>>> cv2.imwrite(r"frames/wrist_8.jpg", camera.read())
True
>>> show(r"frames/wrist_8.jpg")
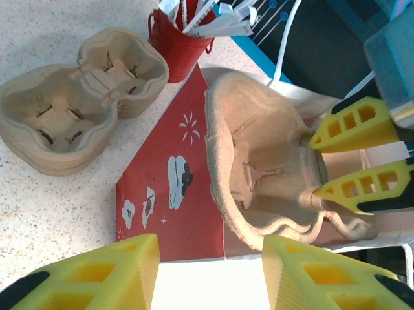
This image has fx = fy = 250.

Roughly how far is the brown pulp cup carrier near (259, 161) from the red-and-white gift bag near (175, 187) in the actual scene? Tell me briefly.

Looks like 2.7 in.

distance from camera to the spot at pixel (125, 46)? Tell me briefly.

Around 14.0 in.

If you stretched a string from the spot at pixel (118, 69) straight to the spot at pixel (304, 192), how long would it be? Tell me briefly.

About 12.3 in.

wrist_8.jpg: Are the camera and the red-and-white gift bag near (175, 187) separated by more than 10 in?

no

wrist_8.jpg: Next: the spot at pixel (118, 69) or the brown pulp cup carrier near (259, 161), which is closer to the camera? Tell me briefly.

The brown pulp cup carrier near (259, 161), by the look of it.

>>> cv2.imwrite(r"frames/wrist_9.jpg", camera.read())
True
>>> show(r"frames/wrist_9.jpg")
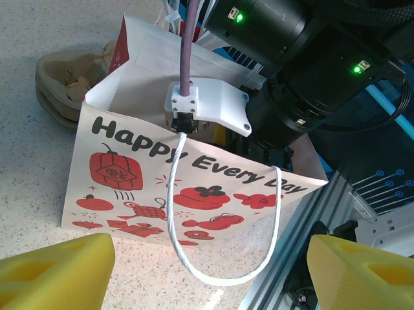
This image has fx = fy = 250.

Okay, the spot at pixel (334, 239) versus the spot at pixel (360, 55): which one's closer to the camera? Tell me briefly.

Going with the spot at pixel (334, 239).

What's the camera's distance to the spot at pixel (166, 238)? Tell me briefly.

14.3 in from the camera.

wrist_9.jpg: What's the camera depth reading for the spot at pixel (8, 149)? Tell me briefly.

14.0 in from the camera.

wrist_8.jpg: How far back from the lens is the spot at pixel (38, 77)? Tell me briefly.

Close to 10.4 in.

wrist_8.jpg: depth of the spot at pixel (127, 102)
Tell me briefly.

Looks like 12.2 in.

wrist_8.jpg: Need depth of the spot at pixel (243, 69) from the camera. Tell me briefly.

It's roughly 22.5 in from the lens.

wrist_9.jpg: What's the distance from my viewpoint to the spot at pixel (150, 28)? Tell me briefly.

It's roughly 8.3 in from the lens.

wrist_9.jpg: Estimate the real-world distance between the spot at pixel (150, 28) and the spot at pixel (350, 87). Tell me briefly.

It comes to 6.4 in.

